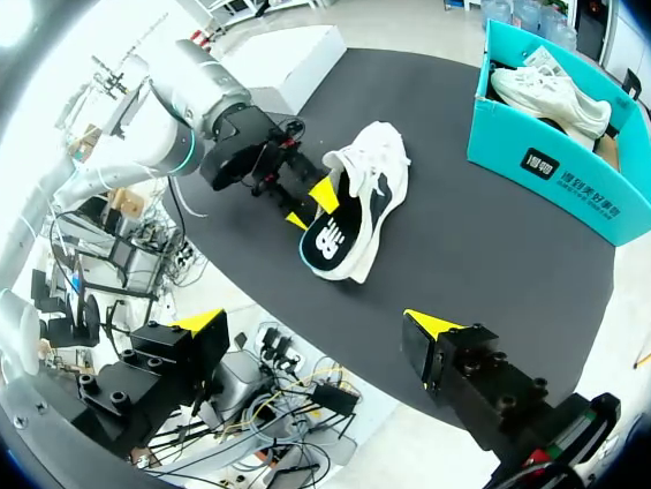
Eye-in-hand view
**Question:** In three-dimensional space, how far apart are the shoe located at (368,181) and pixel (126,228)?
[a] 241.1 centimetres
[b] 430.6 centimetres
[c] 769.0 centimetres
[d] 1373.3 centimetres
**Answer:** a

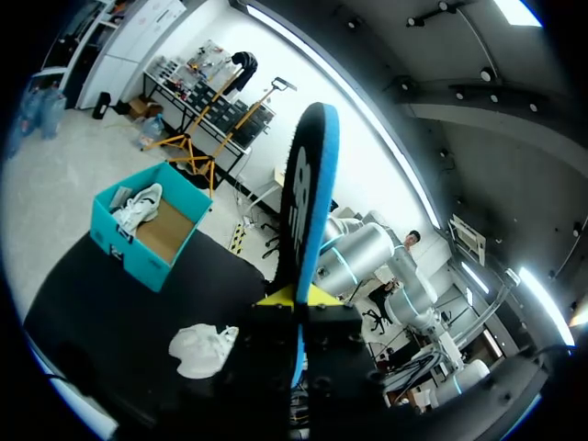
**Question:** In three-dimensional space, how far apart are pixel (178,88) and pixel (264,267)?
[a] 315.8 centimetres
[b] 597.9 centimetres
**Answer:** a

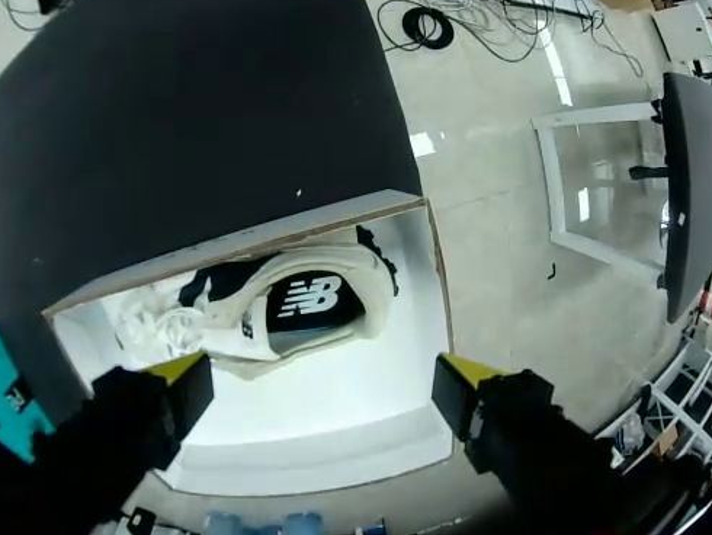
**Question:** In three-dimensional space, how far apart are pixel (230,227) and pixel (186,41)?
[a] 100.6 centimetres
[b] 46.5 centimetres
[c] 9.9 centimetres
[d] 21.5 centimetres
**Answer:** d

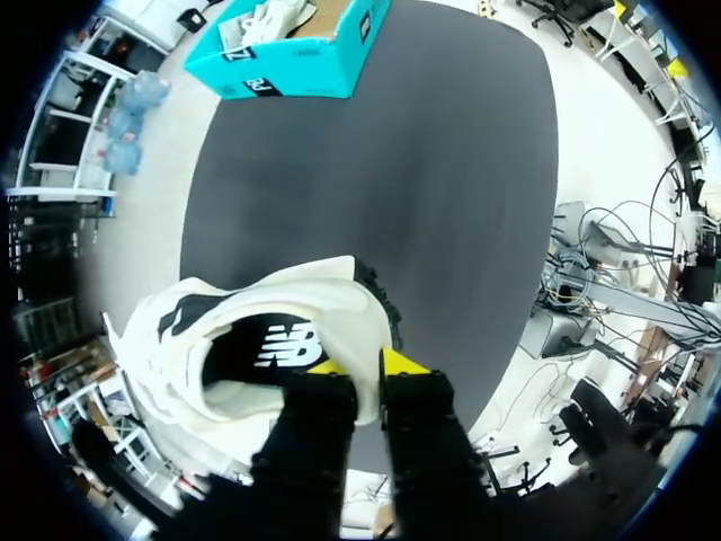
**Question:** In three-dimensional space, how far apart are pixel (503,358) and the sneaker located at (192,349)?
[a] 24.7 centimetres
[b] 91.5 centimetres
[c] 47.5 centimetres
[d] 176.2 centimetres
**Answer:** c

